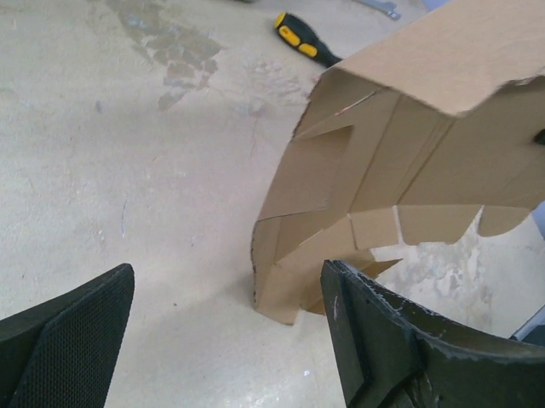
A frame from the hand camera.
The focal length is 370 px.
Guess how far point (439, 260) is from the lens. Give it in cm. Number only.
46.7
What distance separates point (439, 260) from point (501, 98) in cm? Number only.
26.7
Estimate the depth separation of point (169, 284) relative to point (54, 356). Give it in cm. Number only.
19.9
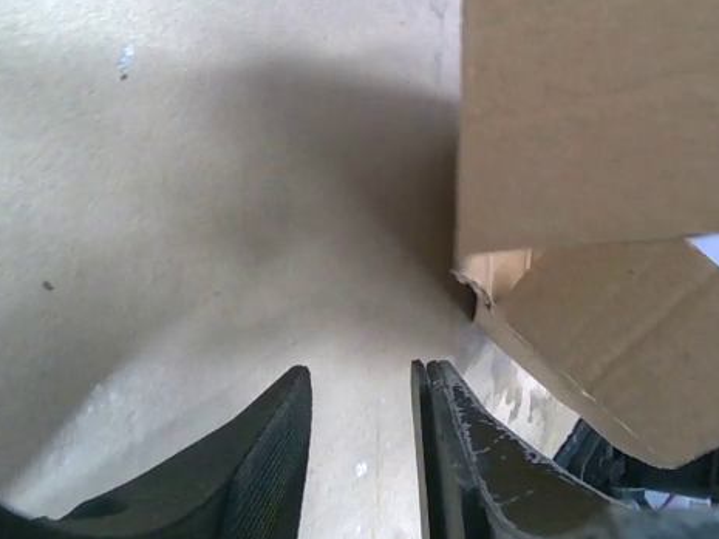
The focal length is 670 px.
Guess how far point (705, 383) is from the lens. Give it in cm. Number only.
16.7
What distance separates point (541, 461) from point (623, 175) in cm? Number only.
5.9
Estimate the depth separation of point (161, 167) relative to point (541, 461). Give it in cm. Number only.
7.3
